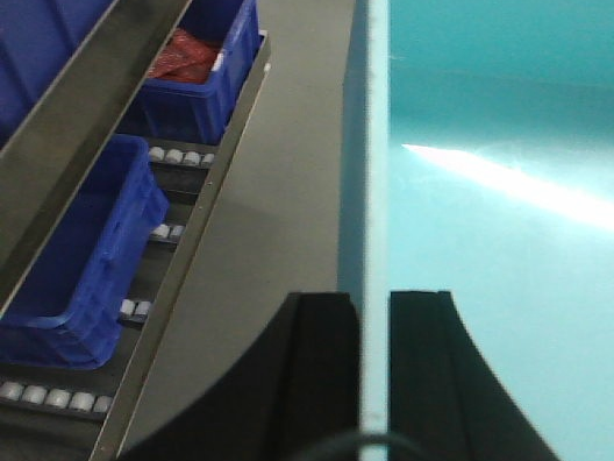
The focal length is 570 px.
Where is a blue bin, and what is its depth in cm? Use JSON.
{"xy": [61, 323], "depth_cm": 75.4}
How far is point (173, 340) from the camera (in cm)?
121.3
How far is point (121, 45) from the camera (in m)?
0.58
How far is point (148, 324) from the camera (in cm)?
100.7
